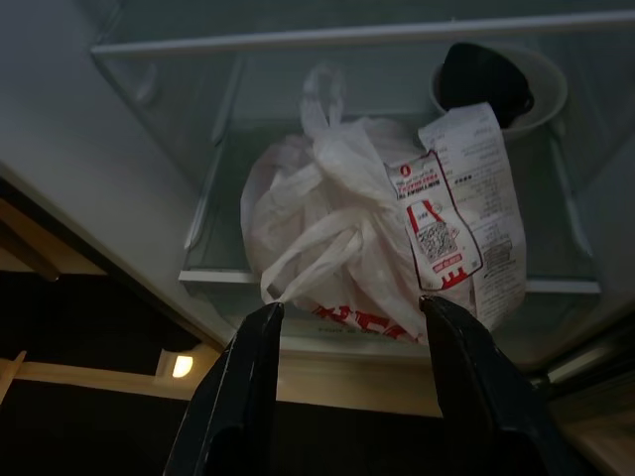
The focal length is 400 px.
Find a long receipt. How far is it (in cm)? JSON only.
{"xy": [454, 192], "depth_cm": 30.5}
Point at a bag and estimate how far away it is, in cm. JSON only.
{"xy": [329, 252], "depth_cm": 31.4}
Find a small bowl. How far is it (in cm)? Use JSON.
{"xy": [546, 78], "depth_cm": 48.3}
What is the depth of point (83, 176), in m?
0.33
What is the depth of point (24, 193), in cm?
28.6
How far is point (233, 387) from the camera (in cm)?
7.4
